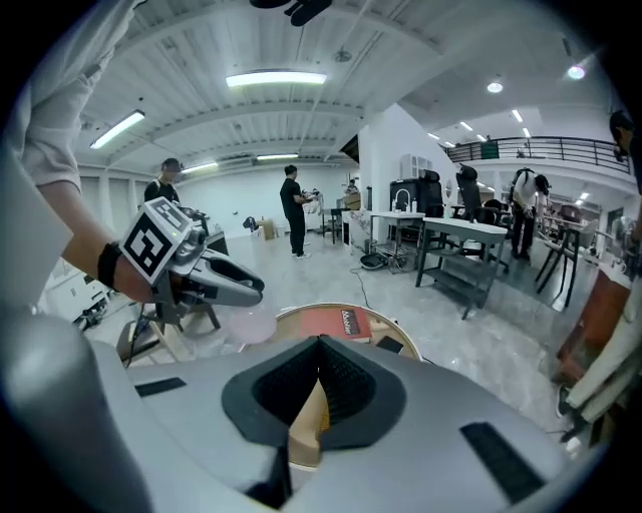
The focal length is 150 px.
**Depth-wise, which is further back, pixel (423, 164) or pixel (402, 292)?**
Probably pixel (423, 164).

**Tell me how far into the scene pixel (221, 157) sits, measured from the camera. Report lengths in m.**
Its depth is about 3.54 m.

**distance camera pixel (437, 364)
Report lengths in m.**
I'd estimate 0.70 m.

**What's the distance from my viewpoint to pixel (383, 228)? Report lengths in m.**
About 2.57 m from the camera.

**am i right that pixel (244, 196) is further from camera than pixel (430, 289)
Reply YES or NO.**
YES

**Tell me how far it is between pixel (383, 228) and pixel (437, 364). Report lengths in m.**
About 2.25 m apart.

